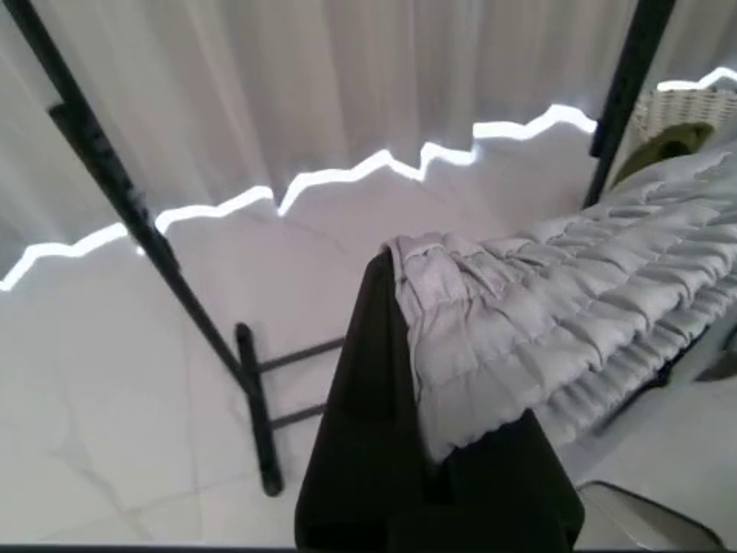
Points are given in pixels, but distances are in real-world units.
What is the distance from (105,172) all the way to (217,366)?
0.676 m

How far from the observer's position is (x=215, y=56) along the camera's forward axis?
3.804ft

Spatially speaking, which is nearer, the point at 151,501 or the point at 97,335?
the point at 151,501

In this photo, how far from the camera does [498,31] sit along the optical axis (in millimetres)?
1321

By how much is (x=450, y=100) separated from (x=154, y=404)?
43.47 inches

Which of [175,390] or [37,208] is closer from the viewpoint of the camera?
[175,390]

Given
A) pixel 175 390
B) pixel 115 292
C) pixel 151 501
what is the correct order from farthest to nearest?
pixel 115 292, pixel 175 390, pixel 151 501

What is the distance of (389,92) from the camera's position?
1355mm

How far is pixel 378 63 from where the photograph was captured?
1.294 meters

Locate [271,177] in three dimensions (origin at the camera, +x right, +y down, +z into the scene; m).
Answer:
(-0.275, -0.280, 1.415)

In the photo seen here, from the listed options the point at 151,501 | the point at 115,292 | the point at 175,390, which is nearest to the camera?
the point at 151,501

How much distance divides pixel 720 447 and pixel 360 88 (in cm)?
115.3

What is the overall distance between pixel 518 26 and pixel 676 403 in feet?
3.285

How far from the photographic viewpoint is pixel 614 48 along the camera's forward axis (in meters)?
1.425

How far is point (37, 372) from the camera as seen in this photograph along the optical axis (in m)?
1.187

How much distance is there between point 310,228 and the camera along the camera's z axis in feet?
4.616

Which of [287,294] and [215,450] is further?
[287,294]

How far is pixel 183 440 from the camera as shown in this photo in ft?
3.477

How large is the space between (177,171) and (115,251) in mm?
294

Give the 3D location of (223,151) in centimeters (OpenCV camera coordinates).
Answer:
(-39.5, -34.1, 135.8)

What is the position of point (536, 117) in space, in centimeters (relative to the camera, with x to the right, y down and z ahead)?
(53.3, -50.2, 157.7)

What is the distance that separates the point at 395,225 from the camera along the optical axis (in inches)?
54.64

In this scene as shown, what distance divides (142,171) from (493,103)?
3.367 ft
